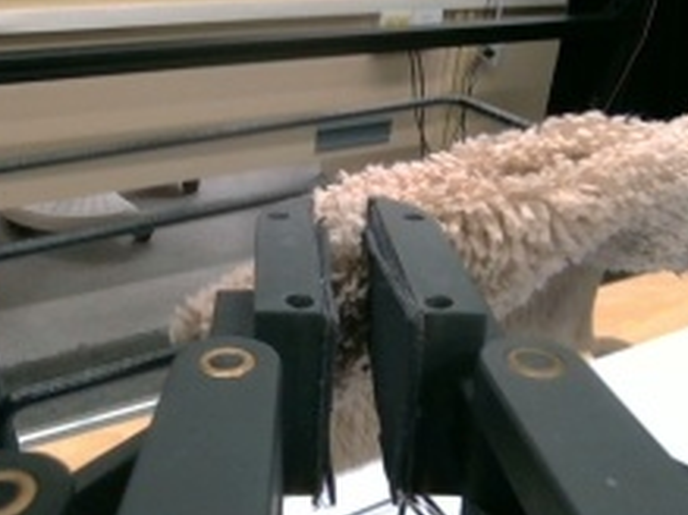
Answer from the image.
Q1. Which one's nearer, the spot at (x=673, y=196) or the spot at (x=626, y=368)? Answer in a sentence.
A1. The spot at (x=673, y=196) and the spot at (x=626, y=368) differ in depth, and the closer of them is the spot at (x=673, y=196).

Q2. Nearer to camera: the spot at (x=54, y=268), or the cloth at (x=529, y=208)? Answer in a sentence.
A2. Of the spot at (x=54, y=268) and the cloth at (x=529, y=208), the shallower in depth is the cloth at (x=529, y=208).

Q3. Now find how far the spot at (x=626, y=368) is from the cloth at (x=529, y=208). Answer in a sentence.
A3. The distance of the cloth at (x=529, y=208) from the spot at (x=626, y=368) is about 51.6cm.

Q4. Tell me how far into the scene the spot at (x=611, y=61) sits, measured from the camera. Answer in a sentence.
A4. The distance from the camera to the spot at (x=611, y=61) is 148.3cm.

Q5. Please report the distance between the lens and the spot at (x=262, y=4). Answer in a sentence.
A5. In camera coordinates, the spot at (x=262, y=4) has a depth of 131.8cm.

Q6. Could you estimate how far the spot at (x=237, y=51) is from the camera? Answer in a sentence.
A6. The spot at (x=237, y=51) has a depth from the camera of 102.3cm.

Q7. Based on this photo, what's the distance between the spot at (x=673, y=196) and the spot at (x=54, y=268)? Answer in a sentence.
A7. The real-world distance between the spot at (x=673, y=196) and the spot at (x=54, y=268) is approximately 174.0cm.

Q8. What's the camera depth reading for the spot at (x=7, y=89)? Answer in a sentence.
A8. Along the camera's viewing axis, the spot at (x=7, y=89) is 118.4cm out.

